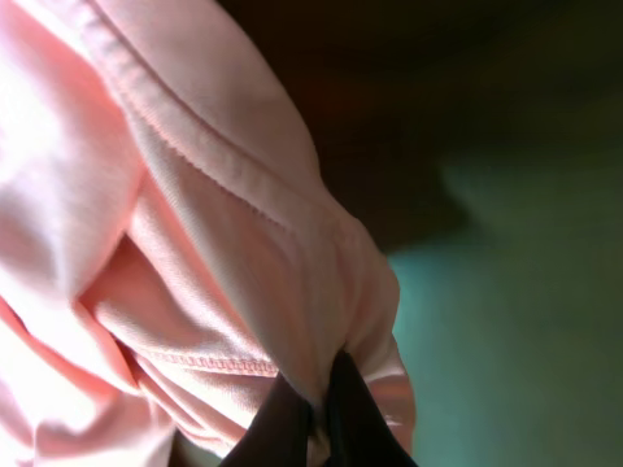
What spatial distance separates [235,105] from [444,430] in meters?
0.14

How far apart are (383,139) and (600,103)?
2.03 inches

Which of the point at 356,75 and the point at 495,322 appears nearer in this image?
the point at 356,75

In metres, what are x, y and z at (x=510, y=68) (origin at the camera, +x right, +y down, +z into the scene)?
(0.047, -0.039, 0.097)

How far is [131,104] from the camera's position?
0.346ft

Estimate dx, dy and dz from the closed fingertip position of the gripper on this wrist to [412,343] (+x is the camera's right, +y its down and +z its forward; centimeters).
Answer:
(3.3, 0.4, 5.0)

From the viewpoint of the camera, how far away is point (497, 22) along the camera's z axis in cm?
9.4

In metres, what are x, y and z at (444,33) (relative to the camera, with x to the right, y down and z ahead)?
(0.031, -0.047, 0.097)

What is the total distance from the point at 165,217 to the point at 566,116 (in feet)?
0.34

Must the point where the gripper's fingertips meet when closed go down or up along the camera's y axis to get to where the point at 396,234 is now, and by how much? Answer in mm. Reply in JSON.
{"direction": "up", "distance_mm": 34}

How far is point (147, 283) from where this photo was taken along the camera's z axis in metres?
0.13

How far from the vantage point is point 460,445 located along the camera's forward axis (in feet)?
0.55

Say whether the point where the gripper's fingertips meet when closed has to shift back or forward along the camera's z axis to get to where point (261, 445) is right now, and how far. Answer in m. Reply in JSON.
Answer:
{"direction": "back", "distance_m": 0.037}

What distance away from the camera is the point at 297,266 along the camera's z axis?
100 millimetres

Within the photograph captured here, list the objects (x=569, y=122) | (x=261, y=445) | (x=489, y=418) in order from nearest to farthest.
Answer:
(x=261, y=445), (x=569, y=122), (x=489, y=418)

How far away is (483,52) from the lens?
9.7cm

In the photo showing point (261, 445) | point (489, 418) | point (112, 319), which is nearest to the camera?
point (261, 445)

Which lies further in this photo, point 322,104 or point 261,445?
point 322,104

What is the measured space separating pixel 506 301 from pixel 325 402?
0.08 meters

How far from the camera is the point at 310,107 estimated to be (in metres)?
0.11

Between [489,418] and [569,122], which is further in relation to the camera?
[489,418]

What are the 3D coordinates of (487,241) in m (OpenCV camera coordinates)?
(0.051, 0.002, 0.120)

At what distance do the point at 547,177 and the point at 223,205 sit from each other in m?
0.08

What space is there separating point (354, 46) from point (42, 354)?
0.482 ft

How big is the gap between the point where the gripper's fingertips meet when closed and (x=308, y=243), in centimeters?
3.3

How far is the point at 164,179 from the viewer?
105 mm

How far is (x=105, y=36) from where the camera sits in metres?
0.10
